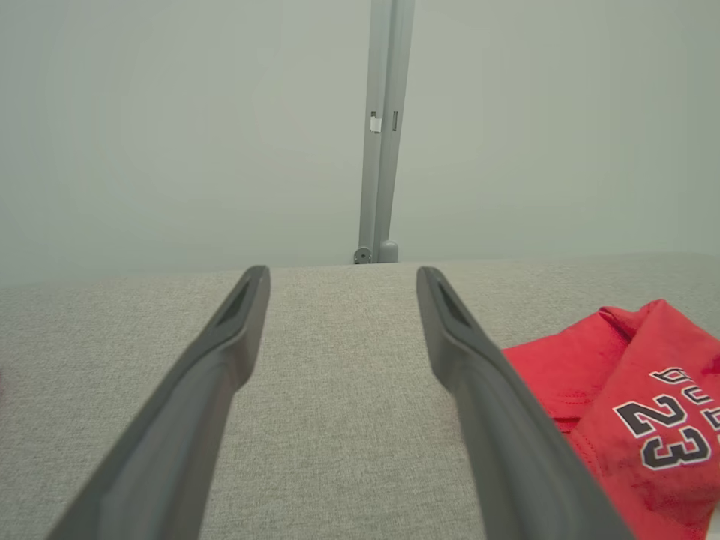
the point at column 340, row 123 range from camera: 62.3 cm.
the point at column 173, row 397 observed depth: 6.3 cm.
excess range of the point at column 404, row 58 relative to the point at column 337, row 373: 33.4 cm.
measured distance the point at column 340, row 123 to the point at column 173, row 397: 62.4 cm.
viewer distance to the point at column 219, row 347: 7.4 cm.
